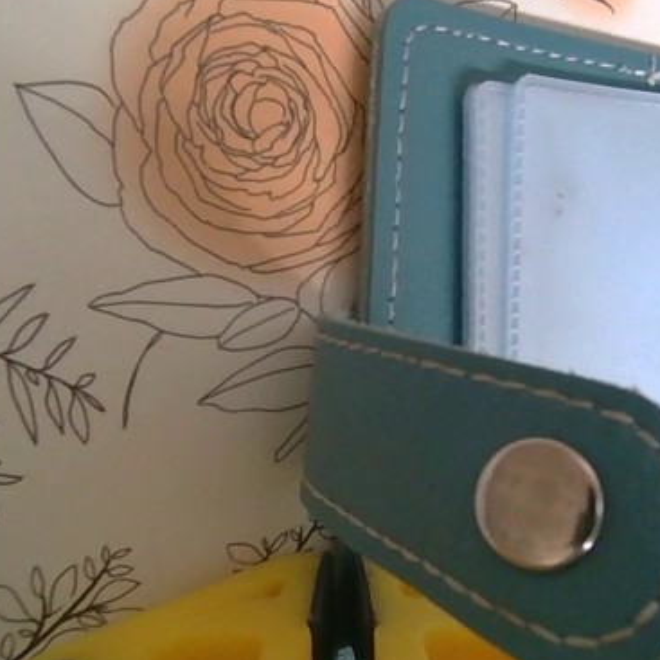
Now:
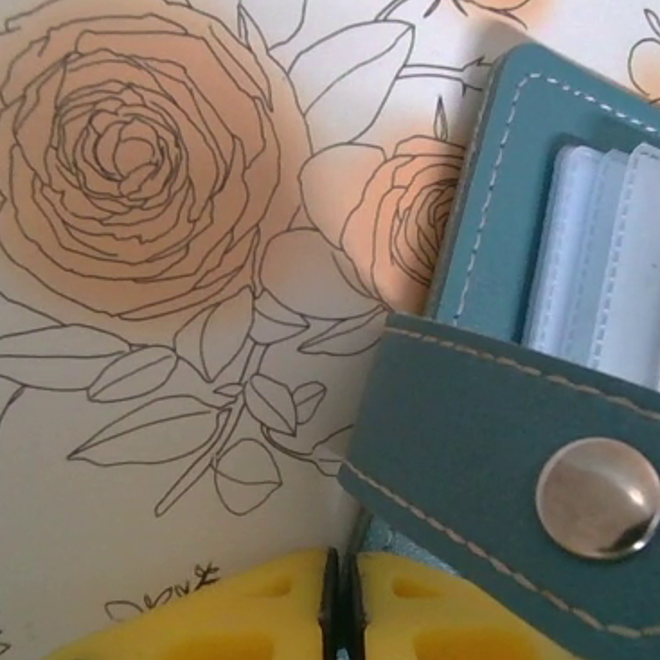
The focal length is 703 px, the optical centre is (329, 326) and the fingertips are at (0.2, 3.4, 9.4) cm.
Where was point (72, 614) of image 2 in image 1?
[196, 555]
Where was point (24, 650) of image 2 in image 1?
[151, 587]
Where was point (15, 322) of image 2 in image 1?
[155, 270]
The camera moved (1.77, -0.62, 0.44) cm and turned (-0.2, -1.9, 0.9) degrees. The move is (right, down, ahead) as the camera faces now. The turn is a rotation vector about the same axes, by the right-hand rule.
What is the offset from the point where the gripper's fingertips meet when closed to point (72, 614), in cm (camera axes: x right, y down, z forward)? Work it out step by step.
Match in image 1: (196, 555)
Lens distortion: small
Corrected for the turn = (196, 555) rotated by (0.2, 1.9, -0.9) degrees = (224, 553)
Parallax in x = 224 − 72 = 152 px
Pixels from centre = 224 − 329 = -105 px
Depth = (focal length × move right − pixels from centre × move ahead) / parallax = (703 × 1.77 − (-105) × 0.44) / 152 = (1244.31 − (-46.2)) / 152 = 1290.51 / 152 = 8.5 cm
Right of the camera = (x − centre x) × depth / focal length = (72 − 329) × 8.5 / 703 = -3.1 cm
Down from the camera = (y − centre y) × depth / focal length = (614 − 326) × 8.5 / 703 = 3.5 cm
From the fingertips = (right, down, depth) − fingertips = (-3.1, 3.5, 8.5) − (0.2, 3.4, 9.4) = (-3.3, 0.1, -0.9) cm
Is that point where the fingertips would close? maybe
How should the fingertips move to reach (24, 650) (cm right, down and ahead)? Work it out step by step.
Match in image 1: (151, 587)
Lens distortion: small
Corrected for the turn = (151, 587) rotated by (0.2, 1.9, -0.9) degrees = (180, 585)
Parallax in x = 180 − 24 = 156 px
Pixels from centre = 180 − 329 = -149 px
Depth = (focal length × move right − pixels from centre × move ahead) / parallax = (703 × 1.77 − (-149) × 0.44) / 156 = (1244.31 − (-65.56)) / 156 = 1309.87 / 156 = 8.4 cm
Right of the camera = (x − centre x) × depth / focal length = (24 − 329) × 8.4 / 703 = -3.6 cm
Down from the camera = (y − centre y) × depth / focal length = (650 − 326) × 8.4 / 703 = 3.9 cm
From the fingertips = (right, down, depth) − fingertips = (-3.6, 3.9, 8.4) − (0.2, 3.4, 9.4) = (-3.8, 0.5, -1.0) cm
Is that point where the fingertips would close? maybe
